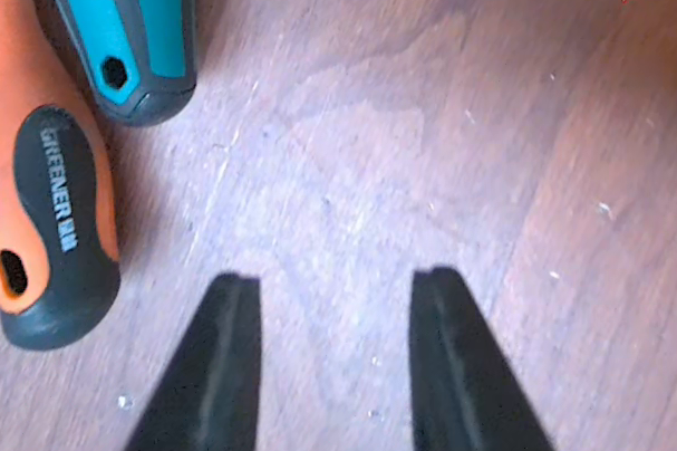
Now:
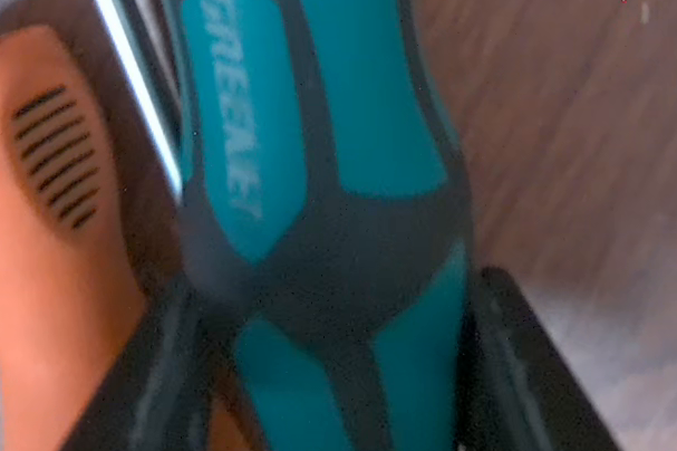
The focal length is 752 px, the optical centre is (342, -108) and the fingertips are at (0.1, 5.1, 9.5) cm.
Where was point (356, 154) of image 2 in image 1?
out of view
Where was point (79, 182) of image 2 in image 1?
out of view
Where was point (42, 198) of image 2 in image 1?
out of view
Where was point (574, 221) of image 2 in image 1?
out of view
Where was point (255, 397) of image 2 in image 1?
[68, 16]
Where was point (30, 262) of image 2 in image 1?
out of view
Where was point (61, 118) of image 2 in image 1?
out of view
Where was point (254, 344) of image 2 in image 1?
out of view
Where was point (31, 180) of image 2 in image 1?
out of view
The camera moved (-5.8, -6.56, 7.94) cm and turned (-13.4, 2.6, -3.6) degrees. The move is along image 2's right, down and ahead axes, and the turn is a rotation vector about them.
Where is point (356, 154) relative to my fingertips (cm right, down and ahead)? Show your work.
Match in image 1: out of view, so can't triangulate
Depth: about 7.4 cm
Right of the camera: about 0.1 cm
Down from the camera: about 2.4 cm
From the fingertips = (right, down, depth) - fingertips = (0.1, 2.4, 7.4) - (0.1, 5.1, 9.5) = (0.0, -2.7, -2.1) cm
Is that point where the fingertips would close? no
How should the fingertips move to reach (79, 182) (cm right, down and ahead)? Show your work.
Match in image 1: out of view, so can't triangulate
Depth: about 9.2 cm
Right of the camera: about -3.2 cm
Down from the camera: about 3.3 cm
From the fingertips = (right, down, depth) - fingertips = (-3.2, 3.3, 9.2) - (0.1, 5.1, 9.5) = (-3.3, -1.8, -0.3) cm
Is that point where the fingertips would close? maybe
